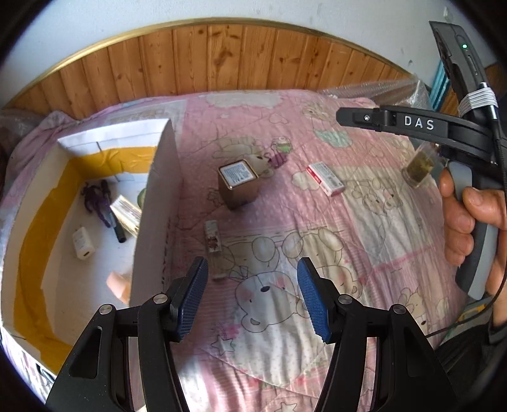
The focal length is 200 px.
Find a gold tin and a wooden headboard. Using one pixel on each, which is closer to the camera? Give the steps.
Gold tin: pixel (239, 183), depth ≈ 25.8 cm
Wooden headboard: pixel (222, 60), depth ≈ 41.7 cm
Depths: 25.8 < 41.7
Closer: gold tin
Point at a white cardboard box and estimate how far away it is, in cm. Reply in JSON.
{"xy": [158, 202], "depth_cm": 19.2}
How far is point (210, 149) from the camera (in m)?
0.35
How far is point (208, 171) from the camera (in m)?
0.33
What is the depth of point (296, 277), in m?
0.24
